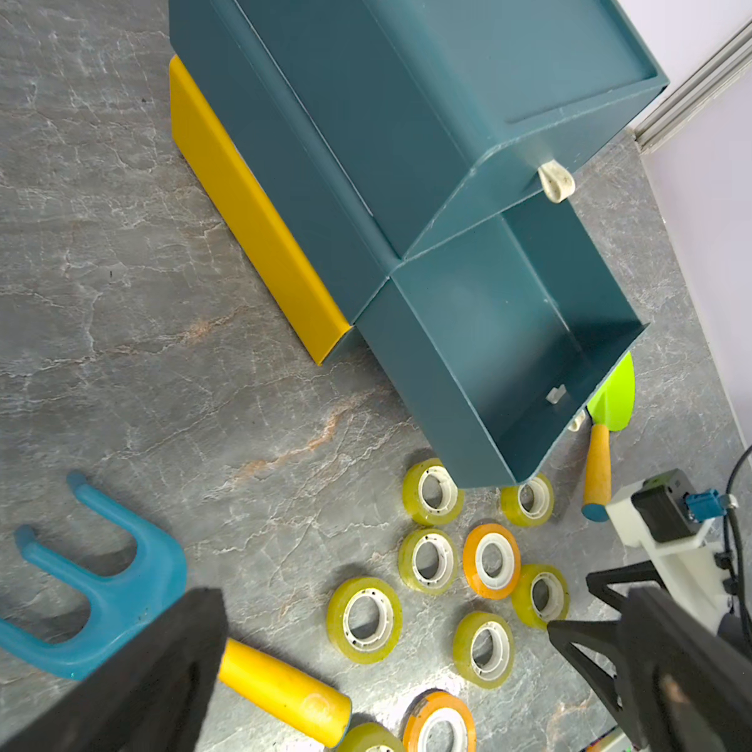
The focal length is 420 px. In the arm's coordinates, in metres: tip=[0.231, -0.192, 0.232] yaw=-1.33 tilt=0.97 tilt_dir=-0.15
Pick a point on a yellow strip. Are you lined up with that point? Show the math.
Yellow strip: at (199, 134)
Spot straight below the gripper: (251, 577)
Offset right in the image ≈ -0.081 m
Offset up in the image ≈ 0.263 m
Image right, in the arm's axes = (cos(yaw), sin(yaw)) = (cos(-1.33), sin(-1.33)) = (0.238, -0.971)
Image up, in the arm's axes = (-sin(yaw), cos(yaw)) = (0.971, 0.238)
Move = offset right · image right + offset up · image up = -0.081 · (0.238, -0.971) + 0.263 · (0.971, 0.238) = (0.236, 0.141) m
Goal = tip + move = (0.231, -0.192) + (0.236, 0.141) = (0.467, -0.051) m
Length of the move = √(0.236² + 0.141²) = 0.275 m
Lined up (within 0.02 m)? 0.275 ≥ 0.02, so no
